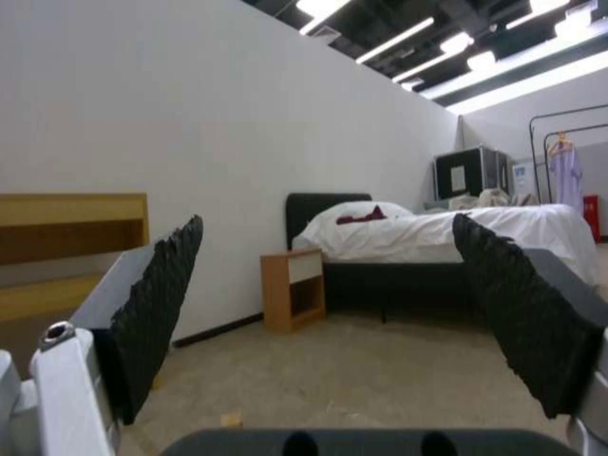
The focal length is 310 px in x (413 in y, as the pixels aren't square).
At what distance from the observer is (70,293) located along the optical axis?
4.414 ft

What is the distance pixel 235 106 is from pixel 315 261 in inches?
45.25

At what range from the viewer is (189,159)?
2.246m

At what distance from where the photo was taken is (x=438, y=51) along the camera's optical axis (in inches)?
253.56

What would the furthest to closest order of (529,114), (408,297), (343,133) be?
(529,114), (343,133), (408,297)

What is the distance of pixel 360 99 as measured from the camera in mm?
3670

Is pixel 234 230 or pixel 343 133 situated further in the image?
pixel 343 133

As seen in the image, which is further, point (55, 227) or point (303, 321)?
point (303, 321)

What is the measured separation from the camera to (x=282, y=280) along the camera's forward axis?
2.250m

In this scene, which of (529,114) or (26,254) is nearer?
(26,254)

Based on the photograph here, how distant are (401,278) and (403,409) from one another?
976mm

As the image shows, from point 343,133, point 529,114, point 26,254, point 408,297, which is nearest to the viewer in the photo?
point 26,254

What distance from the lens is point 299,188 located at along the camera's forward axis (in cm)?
298.1

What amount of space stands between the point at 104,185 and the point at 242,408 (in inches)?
53.24

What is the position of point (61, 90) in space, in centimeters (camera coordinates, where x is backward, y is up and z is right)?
(-173.4, 58.6, -137.8)

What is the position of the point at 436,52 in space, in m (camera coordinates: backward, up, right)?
(-6.452, 2.775, 2.776)

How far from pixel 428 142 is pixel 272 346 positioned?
387.4 centimetres

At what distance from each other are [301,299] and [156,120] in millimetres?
1421

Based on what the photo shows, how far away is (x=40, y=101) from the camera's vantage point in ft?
5.493

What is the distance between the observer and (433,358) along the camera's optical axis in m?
1.597

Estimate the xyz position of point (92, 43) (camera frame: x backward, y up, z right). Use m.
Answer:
(-1.844, 0.838, -1.276)

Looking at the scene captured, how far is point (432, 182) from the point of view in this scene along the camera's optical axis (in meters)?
4.856

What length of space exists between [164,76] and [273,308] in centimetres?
145.9
